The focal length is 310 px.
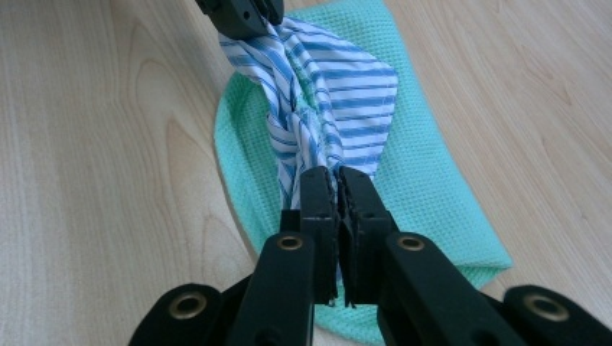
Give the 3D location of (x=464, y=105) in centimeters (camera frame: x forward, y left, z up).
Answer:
(21.6, -11.0, 4.6)

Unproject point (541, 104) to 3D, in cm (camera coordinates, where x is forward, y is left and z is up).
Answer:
(23.4, -17.8, 5.1)

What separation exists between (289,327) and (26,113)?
17.5 cm

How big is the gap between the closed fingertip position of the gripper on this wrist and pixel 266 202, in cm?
5.2

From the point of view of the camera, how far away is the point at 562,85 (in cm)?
24.8

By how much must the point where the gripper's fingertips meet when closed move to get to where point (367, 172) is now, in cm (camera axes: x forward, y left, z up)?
(5.1, -2.3, 0.7)

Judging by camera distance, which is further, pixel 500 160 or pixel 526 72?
pixel 526 72

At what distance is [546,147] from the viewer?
0.217 metres

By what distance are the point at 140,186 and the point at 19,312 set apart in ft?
0.208

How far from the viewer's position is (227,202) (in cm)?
15.4

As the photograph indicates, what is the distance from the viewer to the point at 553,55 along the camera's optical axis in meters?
0.262

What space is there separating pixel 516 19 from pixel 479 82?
0.098 m

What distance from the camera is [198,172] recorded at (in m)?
0.157

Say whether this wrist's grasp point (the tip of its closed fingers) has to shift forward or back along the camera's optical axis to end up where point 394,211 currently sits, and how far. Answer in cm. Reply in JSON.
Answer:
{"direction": "forward", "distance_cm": 4.6}

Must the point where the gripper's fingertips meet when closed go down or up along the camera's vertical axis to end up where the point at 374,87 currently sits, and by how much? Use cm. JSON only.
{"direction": "up", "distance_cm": 5.2}

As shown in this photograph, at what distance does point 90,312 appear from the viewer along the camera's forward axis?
0.409 ft

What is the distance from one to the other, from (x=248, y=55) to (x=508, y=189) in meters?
0.175

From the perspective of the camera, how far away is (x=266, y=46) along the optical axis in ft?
0.405

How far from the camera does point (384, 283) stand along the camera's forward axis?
0.072 meters

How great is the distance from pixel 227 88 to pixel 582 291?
0.759 feet

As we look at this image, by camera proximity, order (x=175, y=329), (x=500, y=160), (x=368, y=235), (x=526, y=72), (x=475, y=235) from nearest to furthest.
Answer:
(x=175, y=329) → (x=368, y=235) → (x=475, y=235) → (x=500, y=160) → (x=526, y=72)

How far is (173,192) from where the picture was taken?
15.1 centimetres

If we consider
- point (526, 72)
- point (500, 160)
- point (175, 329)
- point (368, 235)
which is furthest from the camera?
point (526, 72)

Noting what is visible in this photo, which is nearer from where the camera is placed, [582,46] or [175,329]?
[175,329]

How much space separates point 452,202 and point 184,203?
133 mm

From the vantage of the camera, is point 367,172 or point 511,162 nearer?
point 367,172

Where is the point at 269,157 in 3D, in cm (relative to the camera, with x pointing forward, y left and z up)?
(16.4, 1.9, 0.8)
